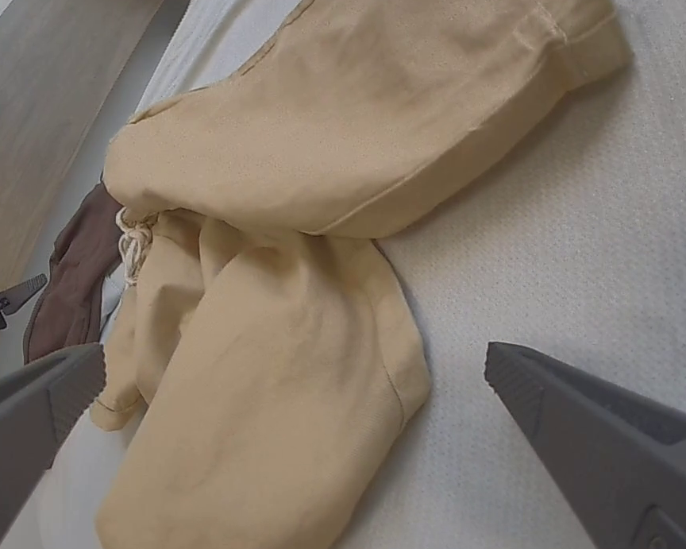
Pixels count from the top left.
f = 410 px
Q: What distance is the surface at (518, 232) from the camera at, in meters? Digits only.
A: 0.127
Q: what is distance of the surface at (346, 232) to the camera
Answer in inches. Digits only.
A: 6.2
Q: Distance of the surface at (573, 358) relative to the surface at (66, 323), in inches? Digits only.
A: 23.3
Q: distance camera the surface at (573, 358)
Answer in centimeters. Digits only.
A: 10.6
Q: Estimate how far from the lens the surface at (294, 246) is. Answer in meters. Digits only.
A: 0.182
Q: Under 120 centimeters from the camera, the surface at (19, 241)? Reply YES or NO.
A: YES
